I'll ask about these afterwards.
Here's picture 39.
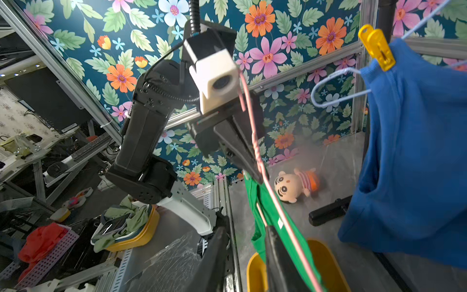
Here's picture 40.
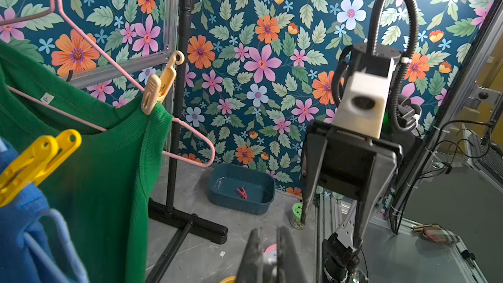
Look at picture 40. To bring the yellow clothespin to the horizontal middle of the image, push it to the right.
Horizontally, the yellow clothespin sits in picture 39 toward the right.
